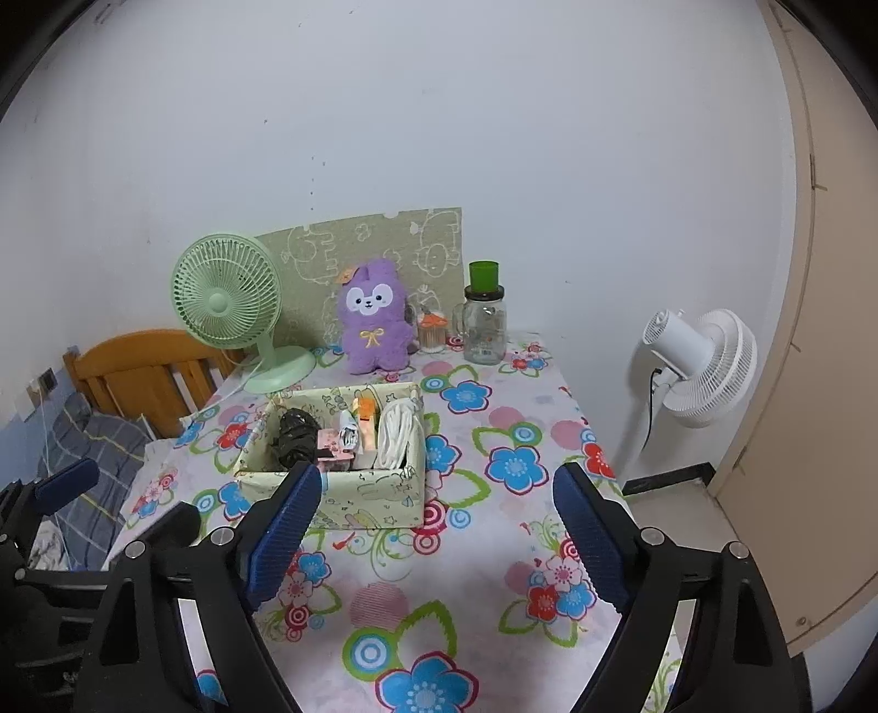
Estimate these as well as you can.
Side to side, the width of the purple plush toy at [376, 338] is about one hundred twenty-six millimetres.
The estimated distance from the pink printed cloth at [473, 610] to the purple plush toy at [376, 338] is four hundred seventy-nine millimetres.
